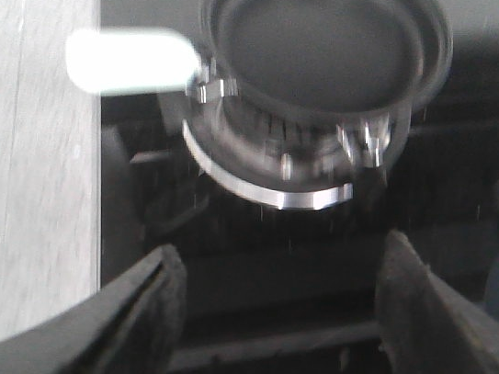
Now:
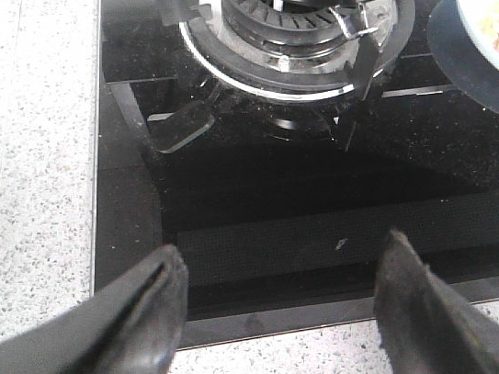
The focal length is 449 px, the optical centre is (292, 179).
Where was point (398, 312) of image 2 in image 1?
on the gripper
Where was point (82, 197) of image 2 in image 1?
hidden
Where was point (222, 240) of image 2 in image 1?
[226, 349]
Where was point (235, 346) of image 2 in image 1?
out of view
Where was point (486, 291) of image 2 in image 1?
out of view
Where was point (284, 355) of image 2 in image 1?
out of view
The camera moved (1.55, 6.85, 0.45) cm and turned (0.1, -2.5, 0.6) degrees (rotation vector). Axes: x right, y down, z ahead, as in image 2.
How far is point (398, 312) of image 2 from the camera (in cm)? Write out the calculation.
Match in image 1: it moves with the camera, so can't triangulate
Estimated depth ≈ 10.4 cm
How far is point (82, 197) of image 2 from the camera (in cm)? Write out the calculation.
Match in image 1: hidden, so can't triangulate
Estimated depth ≈ 28.6 cm
